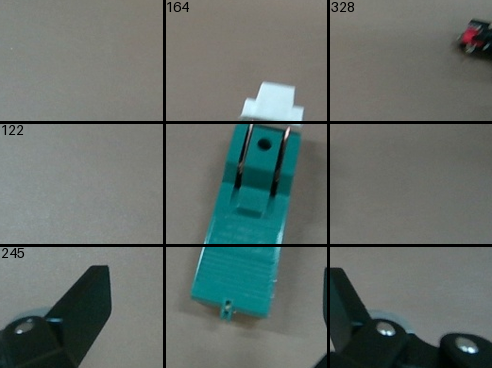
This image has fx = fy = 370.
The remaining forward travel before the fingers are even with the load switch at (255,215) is 50mm.
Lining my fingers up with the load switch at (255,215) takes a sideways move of 19mm to the right.
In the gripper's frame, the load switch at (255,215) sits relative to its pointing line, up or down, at 20mm up.
